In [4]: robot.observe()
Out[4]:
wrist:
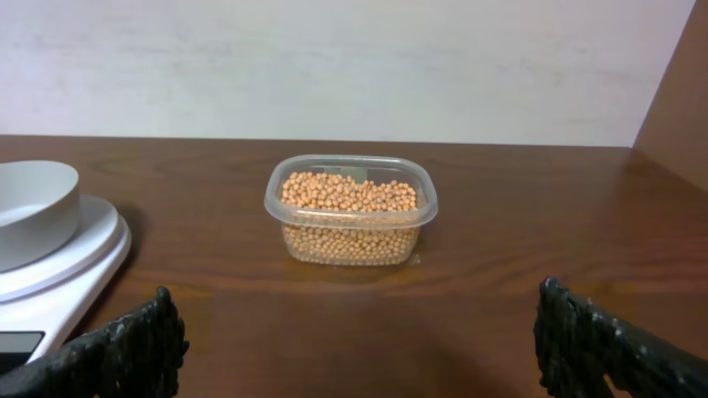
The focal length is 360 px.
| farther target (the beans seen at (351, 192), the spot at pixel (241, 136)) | the spot at pixel (241, 136) |
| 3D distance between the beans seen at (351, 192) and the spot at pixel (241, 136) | 0.312 m |
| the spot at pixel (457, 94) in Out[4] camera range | 0.596 m |
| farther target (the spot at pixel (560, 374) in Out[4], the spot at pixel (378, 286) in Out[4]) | the spot at pixel (378, 286) in Out[4] |
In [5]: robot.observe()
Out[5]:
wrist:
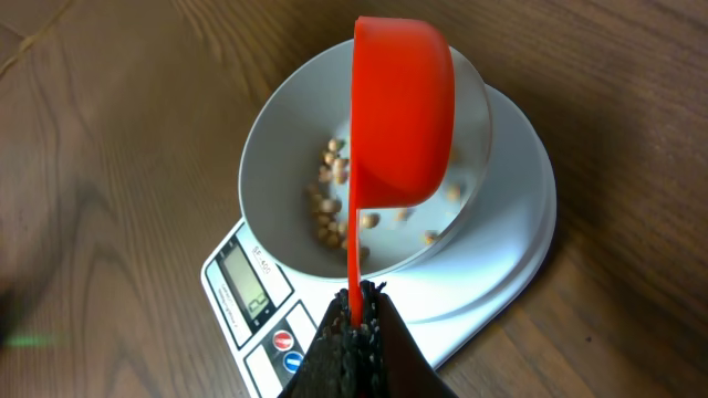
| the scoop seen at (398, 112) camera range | 0.105 m |
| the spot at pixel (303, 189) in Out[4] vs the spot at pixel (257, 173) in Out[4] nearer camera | the spot at pixel (303, 189) in Out[4] |
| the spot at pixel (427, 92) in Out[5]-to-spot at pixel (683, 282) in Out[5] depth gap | 0.052 m |
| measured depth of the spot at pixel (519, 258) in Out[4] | 0.375 m |
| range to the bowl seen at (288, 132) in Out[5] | 0.198 m |
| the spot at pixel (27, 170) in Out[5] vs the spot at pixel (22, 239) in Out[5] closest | the spot at pixel (22, 239) in Out[5] |
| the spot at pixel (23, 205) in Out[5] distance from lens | 0.455 m |
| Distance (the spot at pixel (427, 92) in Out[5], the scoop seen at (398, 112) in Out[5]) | 0.011 m |
